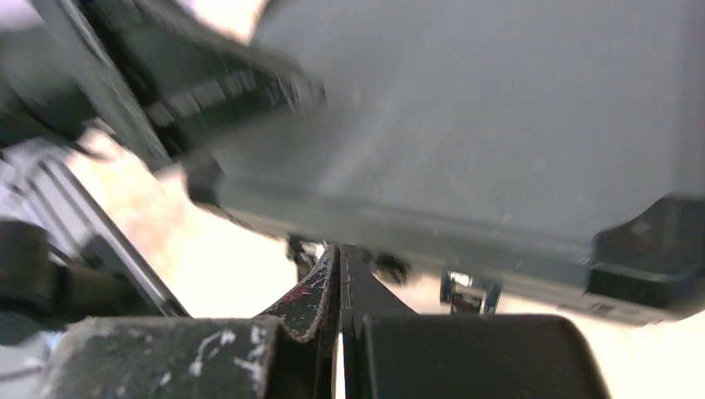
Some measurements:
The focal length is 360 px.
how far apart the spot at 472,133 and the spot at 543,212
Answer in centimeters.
roughly 6.0 cm
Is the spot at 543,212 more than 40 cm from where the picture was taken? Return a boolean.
false
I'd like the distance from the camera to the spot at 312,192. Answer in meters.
roughly 0.227 m
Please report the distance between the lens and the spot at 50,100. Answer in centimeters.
roughly 17.0 cm
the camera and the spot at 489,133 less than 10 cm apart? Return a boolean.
false
